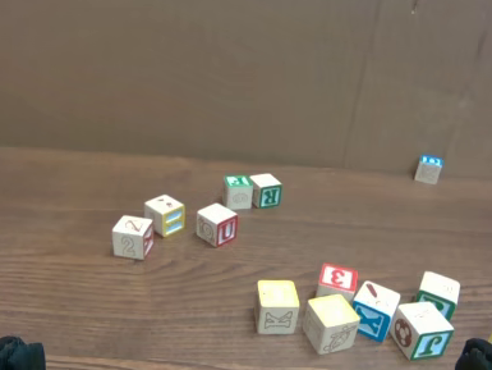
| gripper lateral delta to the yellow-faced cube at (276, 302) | Right: 3.3cm |
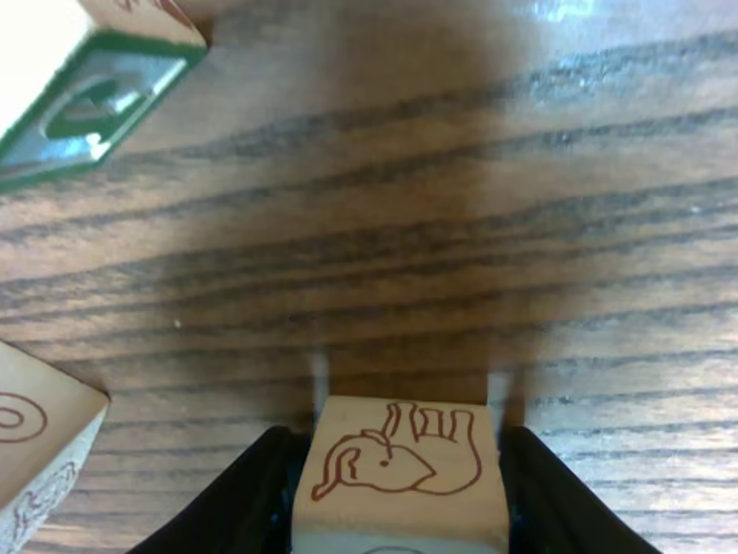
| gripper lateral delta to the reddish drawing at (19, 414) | Left: 6.4cm |
